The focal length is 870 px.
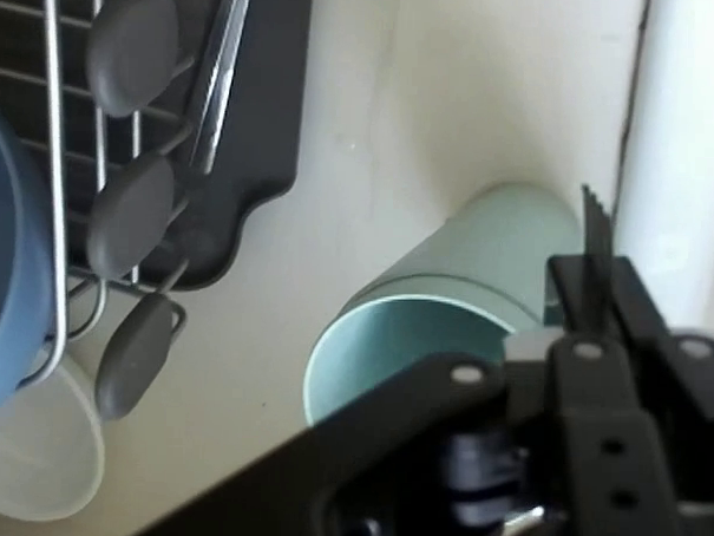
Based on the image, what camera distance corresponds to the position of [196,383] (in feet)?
1.618

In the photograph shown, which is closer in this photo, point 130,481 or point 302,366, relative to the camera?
point 302,366

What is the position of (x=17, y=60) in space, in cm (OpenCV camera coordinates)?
(-14.8, -9.1, 38.9)

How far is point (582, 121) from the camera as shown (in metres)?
0.359

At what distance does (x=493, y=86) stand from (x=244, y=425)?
0.798 feet

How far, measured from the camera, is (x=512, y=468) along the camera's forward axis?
0.124 meters

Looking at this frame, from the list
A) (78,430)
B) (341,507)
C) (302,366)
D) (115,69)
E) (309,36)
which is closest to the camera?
(341,507)

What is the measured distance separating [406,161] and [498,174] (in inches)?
1.69

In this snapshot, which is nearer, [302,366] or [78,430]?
[302,366]

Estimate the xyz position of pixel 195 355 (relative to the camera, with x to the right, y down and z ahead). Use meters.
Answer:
(-0.087, 0.047, 0.485)

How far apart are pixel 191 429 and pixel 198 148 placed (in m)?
0.185

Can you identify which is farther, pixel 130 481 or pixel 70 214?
pixel 130 481

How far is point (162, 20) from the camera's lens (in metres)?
0.299

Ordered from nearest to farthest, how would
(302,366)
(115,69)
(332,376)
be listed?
1. (115,69)
2. (332,376)
3. (302,366)

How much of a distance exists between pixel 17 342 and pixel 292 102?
0.149 meters

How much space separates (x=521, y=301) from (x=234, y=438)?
267 millimetres

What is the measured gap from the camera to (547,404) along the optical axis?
120 mm

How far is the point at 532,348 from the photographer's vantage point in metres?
0.137

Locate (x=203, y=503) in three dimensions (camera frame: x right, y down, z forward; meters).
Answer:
(-0.016, 0.025, 0.098)

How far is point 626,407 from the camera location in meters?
0.106

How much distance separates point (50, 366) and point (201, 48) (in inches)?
5.70

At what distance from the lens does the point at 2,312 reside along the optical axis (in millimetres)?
306

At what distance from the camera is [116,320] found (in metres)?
0.490
